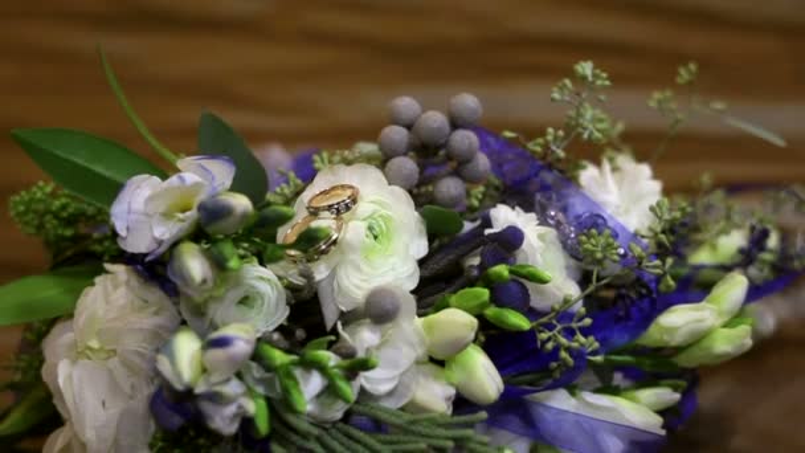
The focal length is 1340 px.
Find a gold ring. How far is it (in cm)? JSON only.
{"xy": [317, 247], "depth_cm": 47.5}
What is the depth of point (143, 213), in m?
0.46
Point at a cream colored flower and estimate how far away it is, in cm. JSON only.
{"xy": [366, 239], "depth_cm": 48.2}
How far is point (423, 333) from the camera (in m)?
0.49
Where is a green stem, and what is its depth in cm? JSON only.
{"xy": [133, 113], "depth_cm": 55.5}
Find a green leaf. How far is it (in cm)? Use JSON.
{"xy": [84, 162], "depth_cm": 50.5}
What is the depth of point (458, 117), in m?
0.53
